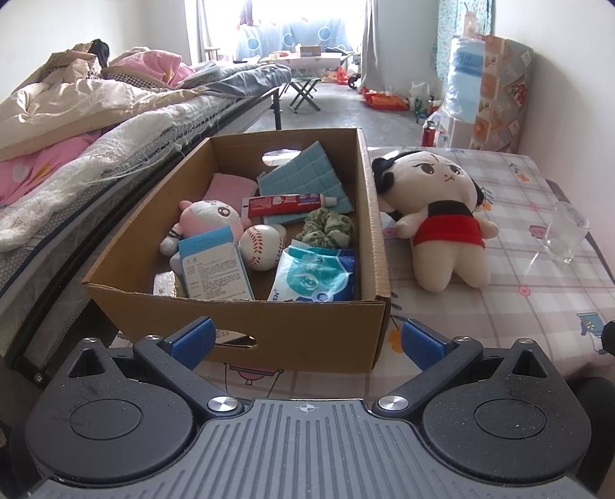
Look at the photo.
Q1. Please tell me the depth of the pink plush at 207,220 as seen from the camera. Roughly is fine.
A1. Roughly 341 millimeters.

Q2. Roughly how far is the green scrunchie at 327,230 from the cardboard box at 307,326 in the actual scene? Roughly is fine.
A2. Roughly 193 millimeters.

Q3. What is the depth value of the green scrunchie at 327,230? Roughly is fine.
A3. Roughly 377 millimeters.

Q4. Report the point-to-point distance between the pale blue carton at 216,270 and the red toothpaste tube at 288,203. Roughly is fine.
A4. Roughly 178 millimeters.

Q5. how far away is the cardboard box at 307,326 from the camera in this shot
Roughly is fine.
A5. Roughly 205 millimeters.

Q6. I want to know how far the spot at pixel 447,293 is from the camera. Roughly is fine.
A6. Roughly 306 millimeters.

Q7. which of the crinkly wipes packet at 316,276 and the pink cloth at 228,186 does the camera see from farther away
A7. The pink cloth.

Q8. How far away does the pale blue carton at 216,270 sit from the point where this was shot? Roughly is fine.
A8. Roughly 296 millimeters.

